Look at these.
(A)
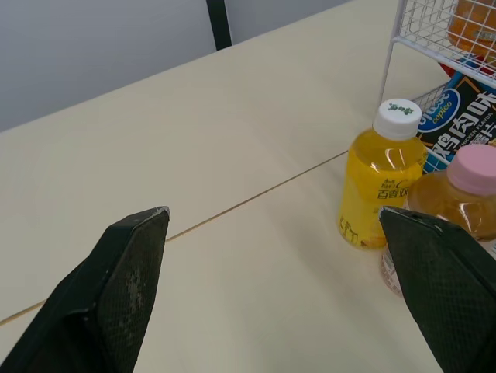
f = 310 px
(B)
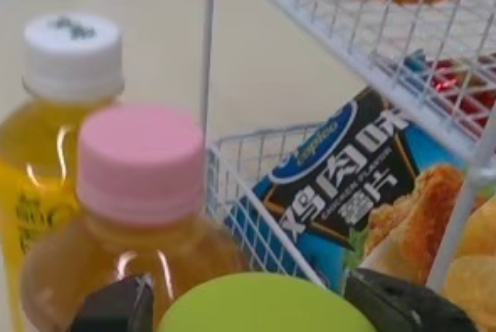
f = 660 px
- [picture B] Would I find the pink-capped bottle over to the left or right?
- Left
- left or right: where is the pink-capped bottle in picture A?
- Right
